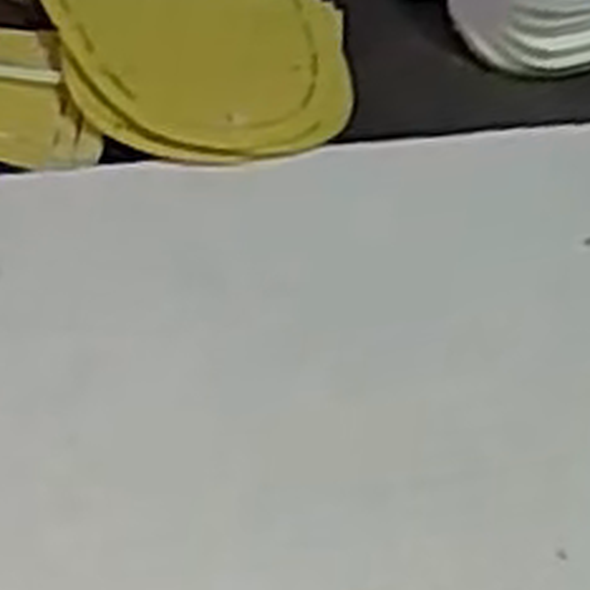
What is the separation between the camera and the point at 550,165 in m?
0.494

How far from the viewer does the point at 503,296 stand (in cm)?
43.0

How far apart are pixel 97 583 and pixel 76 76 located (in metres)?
0.217

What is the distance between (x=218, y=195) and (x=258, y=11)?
10.2 cm

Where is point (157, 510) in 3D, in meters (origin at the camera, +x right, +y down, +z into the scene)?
(-0.031, 0.049, 0.342)

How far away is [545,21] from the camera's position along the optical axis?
552 millimetres

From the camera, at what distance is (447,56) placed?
56.2cm

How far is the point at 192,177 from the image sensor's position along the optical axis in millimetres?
463

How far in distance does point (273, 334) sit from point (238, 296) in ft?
0.060

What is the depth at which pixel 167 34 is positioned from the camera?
1.646ft

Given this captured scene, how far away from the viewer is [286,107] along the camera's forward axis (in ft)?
1.604

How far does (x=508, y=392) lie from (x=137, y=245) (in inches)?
4.39

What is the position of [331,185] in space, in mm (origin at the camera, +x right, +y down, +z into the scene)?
(11, -33, 475)

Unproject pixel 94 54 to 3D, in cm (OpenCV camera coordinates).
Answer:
(-6.5, -7.8, 50.0)

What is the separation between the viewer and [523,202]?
475mm

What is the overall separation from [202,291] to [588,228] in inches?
4.94

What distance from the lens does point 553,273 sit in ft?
1.442
